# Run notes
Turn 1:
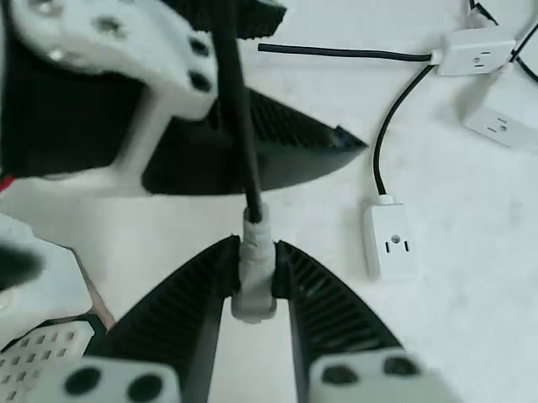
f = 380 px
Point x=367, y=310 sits 97 mm from the camera.
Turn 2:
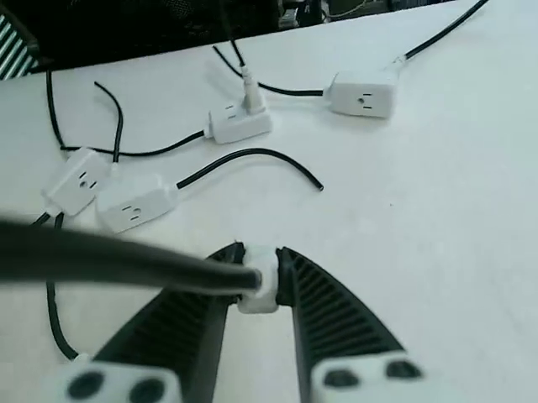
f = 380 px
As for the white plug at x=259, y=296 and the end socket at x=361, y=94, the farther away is the end socket.
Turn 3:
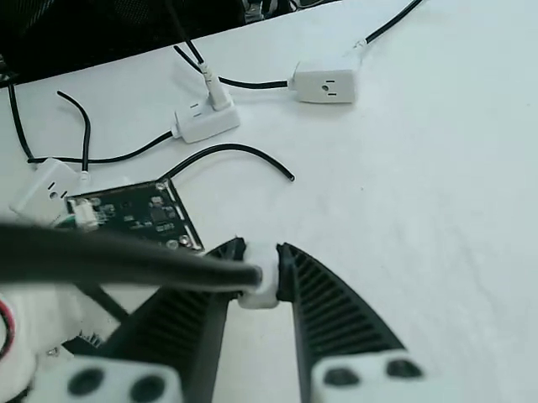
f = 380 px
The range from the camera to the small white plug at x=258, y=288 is 118 mm.
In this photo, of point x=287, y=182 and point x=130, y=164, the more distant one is point x=130, y=164.
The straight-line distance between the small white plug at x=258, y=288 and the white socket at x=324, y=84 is 191 mm.
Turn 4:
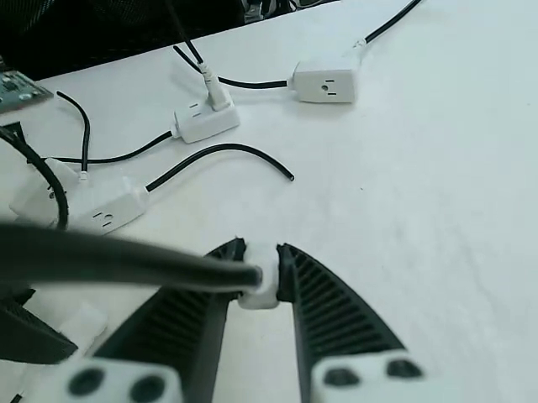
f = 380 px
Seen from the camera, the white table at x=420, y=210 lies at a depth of 226 mm.
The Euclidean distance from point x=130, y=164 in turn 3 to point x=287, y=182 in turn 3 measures 131 mm.
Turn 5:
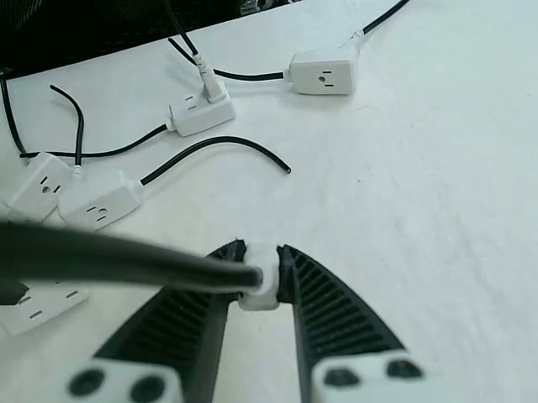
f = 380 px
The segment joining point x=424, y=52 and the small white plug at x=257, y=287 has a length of 243 mm.
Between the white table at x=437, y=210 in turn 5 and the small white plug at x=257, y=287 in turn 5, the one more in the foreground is the small white plug.
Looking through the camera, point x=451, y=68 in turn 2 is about 294 mm away.
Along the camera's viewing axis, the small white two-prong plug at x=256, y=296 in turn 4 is 118 mm out.
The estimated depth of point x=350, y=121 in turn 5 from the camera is 265 mm.
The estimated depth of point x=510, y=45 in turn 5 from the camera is 264 mm.
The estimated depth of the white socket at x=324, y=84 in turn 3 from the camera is 269 mm.
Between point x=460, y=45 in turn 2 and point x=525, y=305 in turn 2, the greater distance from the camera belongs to point x=460, y=45 in turn 2.
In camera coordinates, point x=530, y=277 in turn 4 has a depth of 194 mm.
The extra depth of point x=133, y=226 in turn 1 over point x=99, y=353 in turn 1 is 177 mm.
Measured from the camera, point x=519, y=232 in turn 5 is 202 mm away.
